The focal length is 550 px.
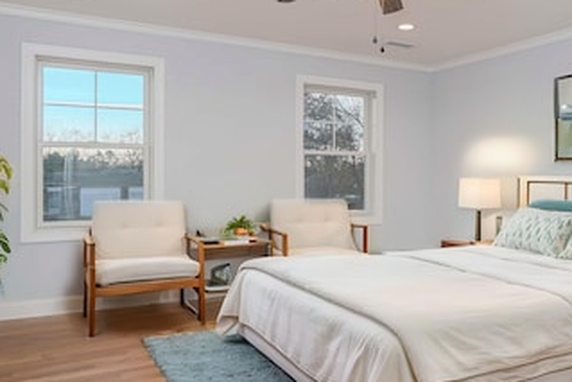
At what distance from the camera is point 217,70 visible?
17.1 ft

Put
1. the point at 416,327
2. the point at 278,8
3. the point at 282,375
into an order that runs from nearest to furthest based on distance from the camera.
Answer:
1. the point at 416,327
2. the point at 282,375
3. the point at 278,8

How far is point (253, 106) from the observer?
538cm

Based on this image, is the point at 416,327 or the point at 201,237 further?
the point at 201,237

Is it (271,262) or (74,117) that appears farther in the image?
(74,117)

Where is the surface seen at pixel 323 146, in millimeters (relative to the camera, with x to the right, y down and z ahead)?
(423, -482, 5830)

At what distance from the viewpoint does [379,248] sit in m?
5.98

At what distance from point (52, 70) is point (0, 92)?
1.44ft

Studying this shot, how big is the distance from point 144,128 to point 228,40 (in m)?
1.11

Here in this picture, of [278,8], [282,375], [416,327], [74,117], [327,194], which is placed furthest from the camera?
[327,194]

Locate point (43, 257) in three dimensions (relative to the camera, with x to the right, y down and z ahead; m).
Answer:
(-1.90, 0.52, 4.78)

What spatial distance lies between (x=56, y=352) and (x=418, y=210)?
3897 mm

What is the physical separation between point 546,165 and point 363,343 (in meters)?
3.29

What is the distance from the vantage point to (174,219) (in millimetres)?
4944

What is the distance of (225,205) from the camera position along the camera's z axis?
5312mm

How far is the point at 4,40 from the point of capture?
4601mm

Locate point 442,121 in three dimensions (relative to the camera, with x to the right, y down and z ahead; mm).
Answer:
(1795, -802, 6054)

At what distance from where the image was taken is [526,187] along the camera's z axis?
4.81 m

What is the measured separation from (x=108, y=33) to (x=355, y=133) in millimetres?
2617

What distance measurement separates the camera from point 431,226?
245 inches

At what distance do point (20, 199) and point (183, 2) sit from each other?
2032 millimetres

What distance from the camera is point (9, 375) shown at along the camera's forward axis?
344cm

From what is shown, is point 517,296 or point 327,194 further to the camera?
point 327,194
